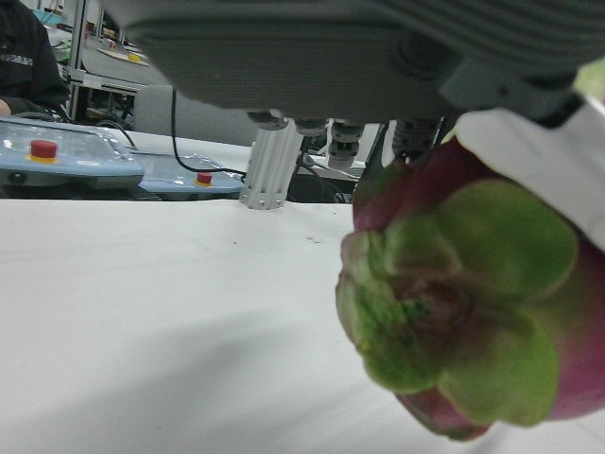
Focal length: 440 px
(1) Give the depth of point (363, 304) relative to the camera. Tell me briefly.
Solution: Point (363, 304) sits about 0.128 m away.
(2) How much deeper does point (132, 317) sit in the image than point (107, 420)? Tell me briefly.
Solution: 0.087 m more distance.
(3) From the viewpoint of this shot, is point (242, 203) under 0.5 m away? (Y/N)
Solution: N
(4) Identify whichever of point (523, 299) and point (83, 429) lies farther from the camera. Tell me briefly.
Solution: The more distant is point (83, 429).
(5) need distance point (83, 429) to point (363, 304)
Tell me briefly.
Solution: Around 0.186 m, point to point.
